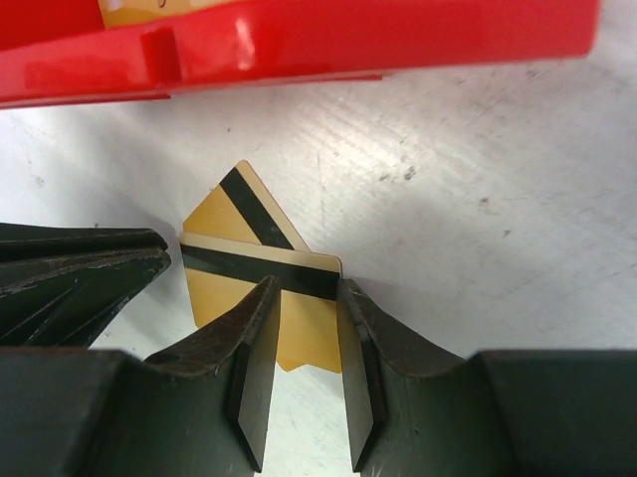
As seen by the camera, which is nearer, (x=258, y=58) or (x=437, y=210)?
(x=258, y=58)

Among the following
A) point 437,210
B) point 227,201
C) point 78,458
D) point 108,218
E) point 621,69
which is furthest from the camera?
point 108,218

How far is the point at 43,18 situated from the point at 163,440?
162 mm

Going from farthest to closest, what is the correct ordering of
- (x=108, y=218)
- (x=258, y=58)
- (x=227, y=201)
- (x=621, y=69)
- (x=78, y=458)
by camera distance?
1. (x=108, y=218)
2. (x=227, y=201)
3. (x=621, y=69)
4. (x=258, y=58)
5. (x=78, y=458)

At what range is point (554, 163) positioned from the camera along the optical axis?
0.10 meters

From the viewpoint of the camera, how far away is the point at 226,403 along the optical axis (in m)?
0.06

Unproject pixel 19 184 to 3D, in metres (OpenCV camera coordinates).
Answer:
(-0.189, -0.034, 0.246)

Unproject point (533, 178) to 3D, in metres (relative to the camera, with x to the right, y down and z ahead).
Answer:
(0.059, -0.016, 0.106)

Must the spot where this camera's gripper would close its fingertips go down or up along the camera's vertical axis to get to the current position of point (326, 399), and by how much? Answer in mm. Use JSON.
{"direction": "down", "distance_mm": 55}

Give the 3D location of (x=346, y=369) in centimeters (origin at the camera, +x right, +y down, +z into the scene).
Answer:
(0.9, 3.9, 11.6)

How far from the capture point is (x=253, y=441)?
8.6 cm

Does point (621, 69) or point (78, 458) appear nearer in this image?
point (78, 458)

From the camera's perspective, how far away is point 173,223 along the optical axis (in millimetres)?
186

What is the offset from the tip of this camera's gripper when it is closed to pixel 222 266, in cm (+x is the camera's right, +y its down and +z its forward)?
(-4.0, -0.5, 3.0)

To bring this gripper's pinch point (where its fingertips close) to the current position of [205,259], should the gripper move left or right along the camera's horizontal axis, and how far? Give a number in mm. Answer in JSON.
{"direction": "left", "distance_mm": 49}

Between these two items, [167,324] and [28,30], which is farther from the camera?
[167,324]

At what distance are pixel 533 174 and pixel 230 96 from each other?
0.11 meters

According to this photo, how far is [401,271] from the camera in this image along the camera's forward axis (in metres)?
0.14

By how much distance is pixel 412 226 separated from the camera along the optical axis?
0.13m

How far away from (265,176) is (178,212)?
5.5cm

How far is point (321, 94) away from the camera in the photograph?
128mm

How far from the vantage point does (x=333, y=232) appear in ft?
0.47

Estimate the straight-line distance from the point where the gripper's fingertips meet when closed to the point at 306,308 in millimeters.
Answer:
17

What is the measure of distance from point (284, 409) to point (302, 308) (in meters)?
0.06

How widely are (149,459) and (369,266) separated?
0.11m

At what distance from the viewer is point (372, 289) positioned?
0.14 metres

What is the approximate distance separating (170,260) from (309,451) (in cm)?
11.7
